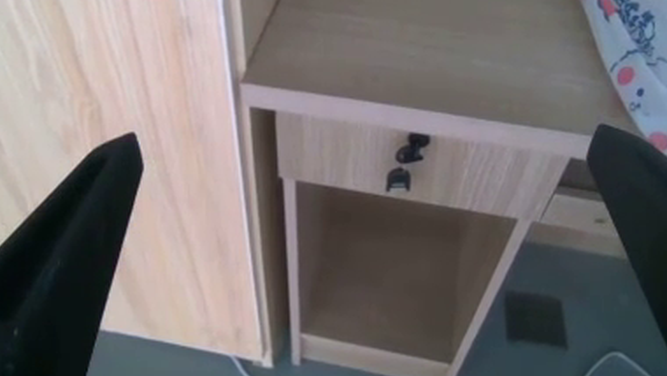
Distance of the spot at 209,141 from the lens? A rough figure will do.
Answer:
~59cm.
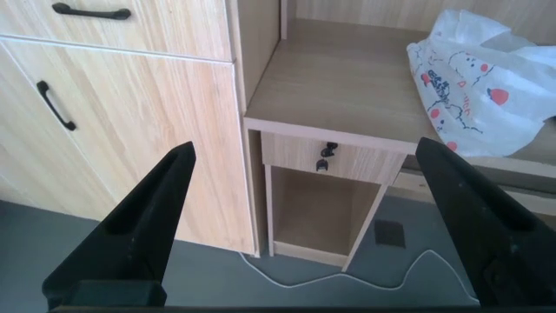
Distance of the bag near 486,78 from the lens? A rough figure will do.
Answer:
~42cm.
